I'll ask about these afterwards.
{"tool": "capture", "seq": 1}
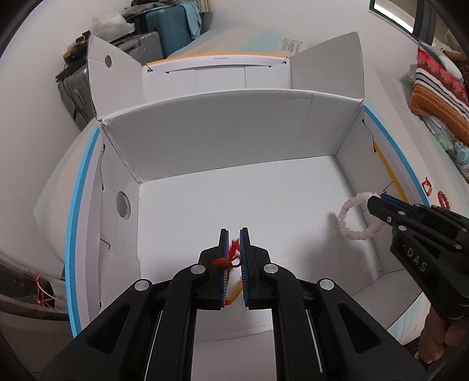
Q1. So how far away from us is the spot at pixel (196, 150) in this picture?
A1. 21.7 centimetres or so.

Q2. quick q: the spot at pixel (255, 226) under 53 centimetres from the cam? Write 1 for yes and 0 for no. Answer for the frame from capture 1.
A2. 1

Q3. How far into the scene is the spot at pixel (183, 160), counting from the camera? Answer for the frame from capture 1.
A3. Approximately 22.5 centimetres.

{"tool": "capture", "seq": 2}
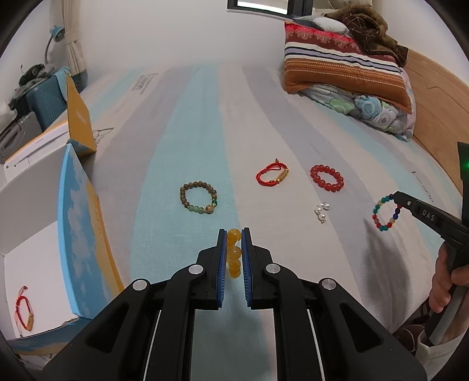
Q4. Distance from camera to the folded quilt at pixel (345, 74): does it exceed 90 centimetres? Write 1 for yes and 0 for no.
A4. 0

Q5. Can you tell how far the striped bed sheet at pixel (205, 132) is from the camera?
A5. Looks like 41.4 centimetres.

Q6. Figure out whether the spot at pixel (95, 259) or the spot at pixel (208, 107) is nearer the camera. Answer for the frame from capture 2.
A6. It looks like the spot at pixel (95, 259) is nearer.

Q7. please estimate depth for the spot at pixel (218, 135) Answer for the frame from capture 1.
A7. 20.4 centimetres.

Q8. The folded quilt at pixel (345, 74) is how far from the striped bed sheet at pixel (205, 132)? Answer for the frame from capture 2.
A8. About 68.4 centimetres.

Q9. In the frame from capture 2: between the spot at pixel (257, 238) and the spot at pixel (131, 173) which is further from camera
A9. Farther: the spot at pixel (131, 173)

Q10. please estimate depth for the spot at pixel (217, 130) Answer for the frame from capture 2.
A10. 42.7 centimetres from the camera.

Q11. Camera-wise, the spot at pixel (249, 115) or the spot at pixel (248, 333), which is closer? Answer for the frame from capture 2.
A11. the spot at pixel (248, 333)

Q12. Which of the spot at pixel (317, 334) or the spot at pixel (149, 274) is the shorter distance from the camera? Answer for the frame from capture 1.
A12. The spot at pixel (317, 334) is closer to the camera.

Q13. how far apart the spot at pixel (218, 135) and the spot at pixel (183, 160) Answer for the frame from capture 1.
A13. Somewhere around 5.6 centimetres.

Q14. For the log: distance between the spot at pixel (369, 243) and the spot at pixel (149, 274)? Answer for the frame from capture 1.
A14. 30.0 centimetres or so.

